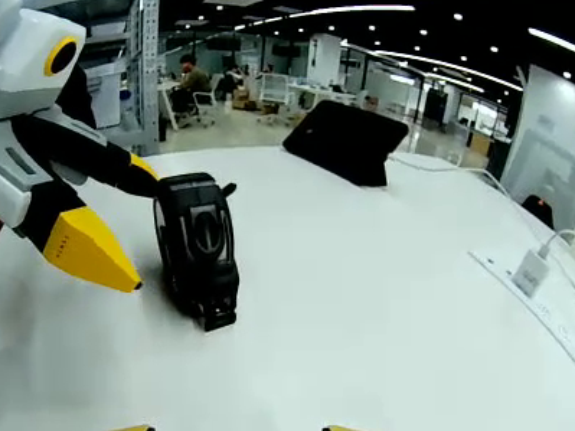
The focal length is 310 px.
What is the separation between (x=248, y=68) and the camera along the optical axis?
535.9 cm

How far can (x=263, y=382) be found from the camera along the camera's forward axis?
0.537 feet

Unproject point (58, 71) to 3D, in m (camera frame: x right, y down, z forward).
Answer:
(-0.125, -0.095, 0.127)

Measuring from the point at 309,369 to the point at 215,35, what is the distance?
21.129 ft

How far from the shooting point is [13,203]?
84 millimetres

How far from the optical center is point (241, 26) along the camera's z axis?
5.275 metres

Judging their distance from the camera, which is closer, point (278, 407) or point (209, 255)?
point (278, 407)

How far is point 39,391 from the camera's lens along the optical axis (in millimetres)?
118

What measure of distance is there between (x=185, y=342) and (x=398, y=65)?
6694 mm

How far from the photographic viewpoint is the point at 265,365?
6.93 inches

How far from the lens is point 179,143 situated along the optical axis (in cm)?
324.5

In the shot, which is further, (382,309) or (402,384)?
(382,309)

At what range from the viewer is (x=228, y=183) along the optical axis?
418 millimetres

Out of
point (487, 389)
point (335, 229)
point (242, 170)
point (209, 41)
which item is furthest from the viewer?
point (209, 41)

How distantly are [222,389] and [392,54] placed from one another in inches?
265.75

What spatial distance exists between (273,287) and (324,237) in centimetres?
10.9

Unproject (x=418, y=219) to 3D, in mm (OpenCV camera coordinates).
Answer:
(197, -1, 429)

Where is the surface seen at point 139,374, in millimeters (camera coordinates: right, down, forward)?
(-90, 95, 151)

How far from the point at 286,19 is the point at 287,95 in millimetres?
1941

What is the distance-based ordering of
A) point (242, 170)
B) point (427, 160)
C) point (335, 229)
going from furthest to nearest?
point (427, 160), point (242, 170), point (335, 229)

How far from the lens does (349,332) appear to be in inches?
8.39

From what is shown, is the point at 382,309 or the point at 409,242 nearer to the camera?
the point at 382,309

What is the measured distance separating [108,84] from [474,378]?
1.239m
